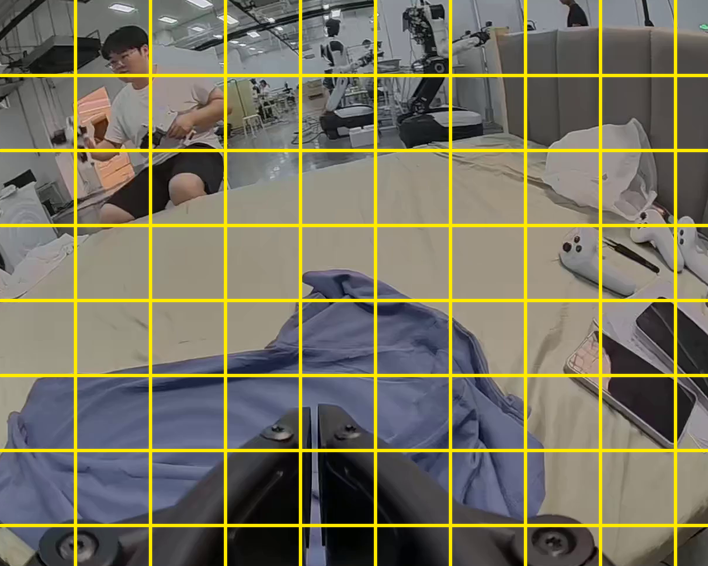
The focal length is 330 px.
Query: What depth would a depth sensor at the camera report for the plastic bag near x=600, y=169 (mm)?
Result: Around 512 millimetres
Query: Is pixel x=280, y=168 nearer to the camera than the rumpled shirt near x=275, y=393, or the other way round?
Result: The rumpled shirt near x=275, y=393
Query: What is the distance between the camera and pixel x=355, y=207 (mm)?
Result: Around 718 millimetres
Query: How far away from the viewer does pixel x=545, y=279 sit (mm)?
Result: Around 415 millimetres
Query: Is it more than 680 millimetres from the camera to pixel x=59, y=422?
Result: No
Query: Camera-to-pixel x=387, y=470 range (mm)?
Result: Around 71 millimetres
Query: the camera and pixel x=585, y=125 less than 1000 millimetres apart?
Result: Yes
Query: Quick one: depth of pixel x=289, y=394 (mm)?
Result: Around 338 millimetres
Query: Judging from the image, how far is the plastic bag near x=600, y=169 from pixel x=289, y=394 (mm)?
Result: Around 669 millimetres
